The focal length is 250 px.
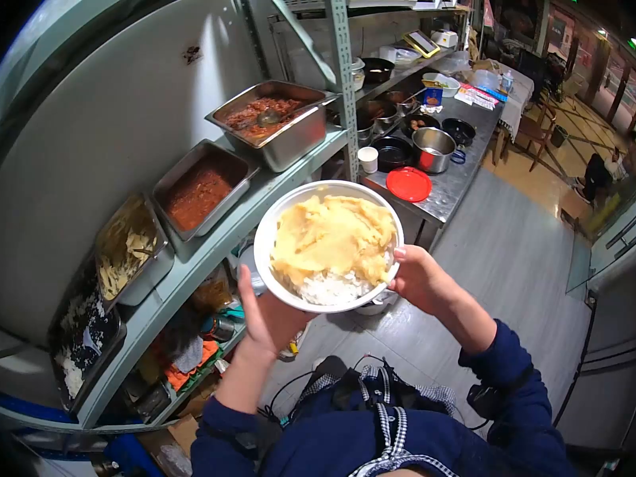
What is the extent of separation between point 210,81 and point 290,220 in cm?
66.2

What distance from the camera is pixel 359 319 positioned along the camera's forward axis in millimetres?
1406

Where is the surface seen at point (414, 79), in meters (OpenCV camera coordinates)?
(0.541, -0.920, 1.104)

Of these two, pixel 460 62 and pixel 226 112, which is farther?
pixel 460 62

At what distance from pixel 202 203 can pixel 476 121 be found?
1416mm

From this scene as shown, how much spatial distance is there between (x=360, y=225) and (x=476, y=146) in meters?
1.07

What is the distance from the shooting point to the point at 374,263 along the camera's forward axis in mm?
256

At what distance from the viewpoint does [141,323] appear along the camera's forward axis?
0.50 m

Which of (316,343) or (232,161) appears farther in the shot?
(316,343)

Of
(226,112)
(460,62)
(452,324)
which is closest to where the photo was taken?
(452,324)

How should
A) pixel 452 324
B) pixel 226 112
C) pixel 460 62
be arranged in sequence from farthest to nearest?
1. pixel 460 62
2. pixel 226 112
3. pixel 452 324

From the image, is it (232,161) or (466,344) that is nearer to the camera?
(466,344)

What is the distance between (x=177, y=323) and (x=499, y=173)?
2711 mm

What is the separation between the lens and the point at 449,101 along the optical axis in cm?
112.6

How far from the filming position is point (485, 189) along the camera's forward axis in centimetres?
169.0

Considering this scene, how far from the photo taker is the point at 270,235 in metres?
0.30

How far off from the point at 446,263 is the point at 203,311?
1542mm

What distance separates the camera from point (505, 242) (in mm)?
1383

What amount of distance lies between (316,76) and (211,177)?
1.594 ft

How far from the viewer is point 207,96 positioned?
0.64m

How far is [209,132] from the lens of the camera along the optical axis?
2.304 ft

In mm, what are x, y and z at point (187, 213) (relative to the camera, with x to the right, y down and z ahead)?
(-362, -73, 609)

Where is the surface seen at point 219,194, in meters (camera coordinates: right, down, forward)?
(-0.268, -0.121, 0.621)
